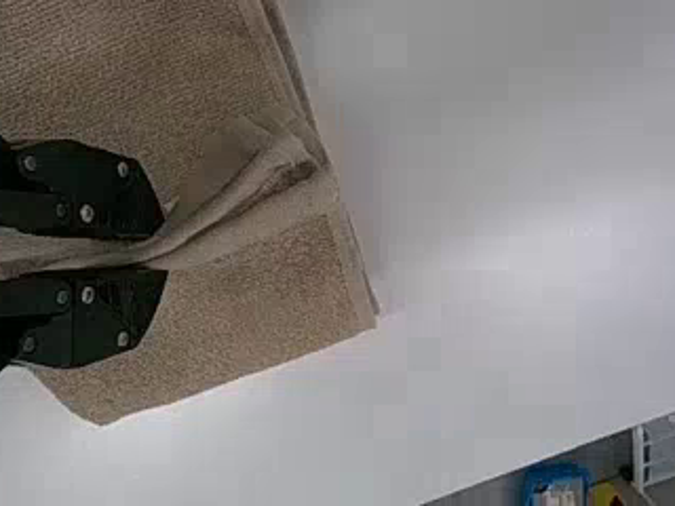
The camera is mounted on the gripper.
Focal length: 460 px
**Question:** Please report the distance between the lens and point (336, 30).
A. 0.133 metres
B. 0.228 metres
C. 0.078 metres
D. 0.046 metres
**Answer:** B. 0.228 metres

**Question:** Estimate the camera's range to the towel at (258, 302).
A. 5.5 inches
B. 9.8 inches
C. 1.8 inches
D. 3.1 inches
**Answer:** B. 9.8 inches

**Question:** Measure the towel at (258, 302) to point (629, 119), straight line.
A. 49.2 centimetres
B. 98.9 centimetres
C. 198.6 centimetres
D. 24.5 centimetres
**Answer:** D. 24.5 centimetres

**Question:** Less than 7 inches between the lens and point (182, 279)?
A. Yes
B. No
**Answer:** B. No

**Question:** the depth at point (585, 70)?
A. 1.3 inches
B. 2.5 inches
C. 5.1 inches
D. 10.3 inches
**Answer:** D. 10.3 inches

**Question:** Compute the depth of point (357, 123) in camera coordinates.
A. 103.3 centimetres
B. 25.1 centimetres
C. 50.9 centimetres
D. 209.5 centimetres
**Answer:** B. 25.1 centimetres

